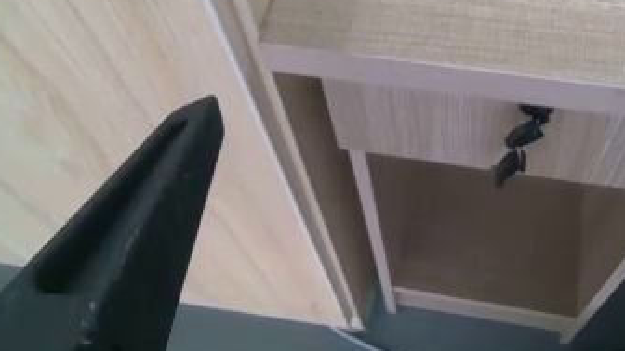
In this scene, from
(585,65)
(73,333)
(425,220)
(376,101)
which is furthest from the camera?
(425,220)

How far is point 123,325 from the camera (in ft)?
0.296

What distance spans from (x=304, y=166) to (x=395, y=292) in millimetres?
446

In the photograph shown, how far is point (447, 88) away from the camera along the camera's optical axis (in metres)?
0.359

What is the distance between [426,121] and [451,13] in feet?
0.284

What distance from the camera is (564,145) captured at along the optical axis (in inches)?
16.06

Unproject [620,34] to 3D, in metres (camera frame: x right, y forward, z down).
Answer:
(0.176, 0.337, -0.081)

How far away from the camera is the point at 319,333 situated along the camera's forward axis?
99.1 centimetres

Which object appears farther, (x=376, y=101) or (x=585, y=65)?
(x=376, y=101)

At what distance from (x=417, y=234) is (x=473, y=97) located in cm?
54.3

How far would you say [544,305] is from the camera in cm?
83.4

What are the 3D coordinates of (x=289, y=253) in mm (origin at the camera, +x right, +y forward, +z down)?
(-23, 662, 80)

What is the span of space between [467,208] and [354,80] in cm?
55.7

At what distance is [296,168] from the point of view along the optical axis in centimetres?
50.9

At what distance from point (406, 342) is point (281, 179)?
21.70 inches

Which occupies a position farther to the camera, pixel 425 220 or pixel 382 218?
pixel 425 220

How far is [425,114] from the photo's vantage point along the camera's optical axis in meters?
0.417

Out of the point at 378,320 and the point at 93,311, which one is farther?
the point at 378,320

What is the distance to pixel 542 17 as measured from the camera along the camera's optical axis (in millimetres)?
350

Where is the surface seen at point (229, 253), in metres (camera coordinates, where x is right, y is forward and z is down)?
(-0.089, 0.705, 0.085)

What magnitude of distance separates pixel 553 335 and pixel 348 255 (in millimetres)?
405

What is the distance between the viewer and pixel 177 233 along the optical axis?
0.112 meters

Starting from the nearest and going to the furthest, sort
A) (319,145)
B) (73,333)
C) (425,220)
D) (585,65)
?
(73,333) → (585,65) → (319,145) → (425,220)
